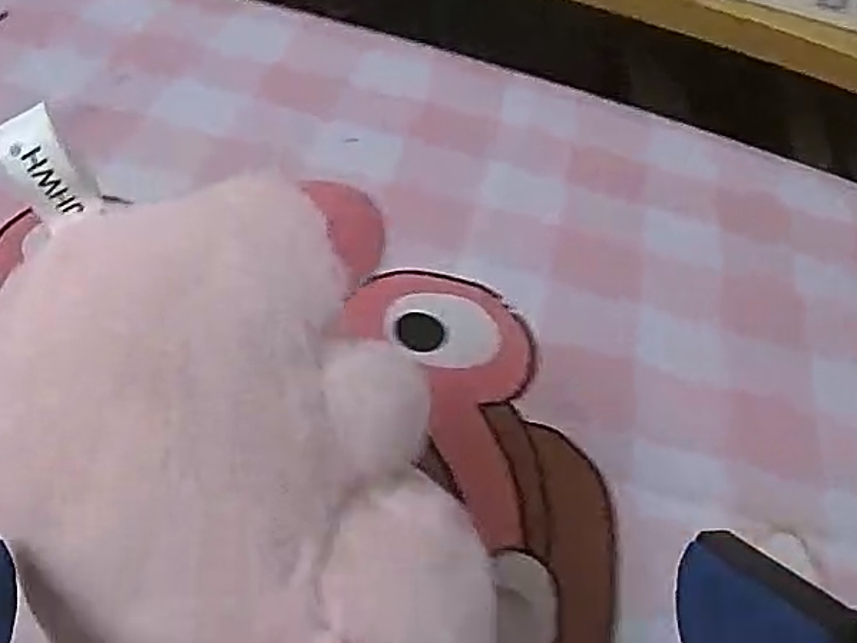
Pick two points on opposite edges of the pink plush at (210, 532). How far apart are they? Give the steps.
Actual span ≈ 6.4 cm
Edge pixels: (35, 610), (424, 439)
Span in pixels = √((424 − 35)² + (610 − 439)²) = 425 px
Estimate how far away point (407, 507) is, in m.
0.153
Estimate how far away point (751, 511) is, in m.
0.237
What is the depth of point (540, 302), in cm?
28.7
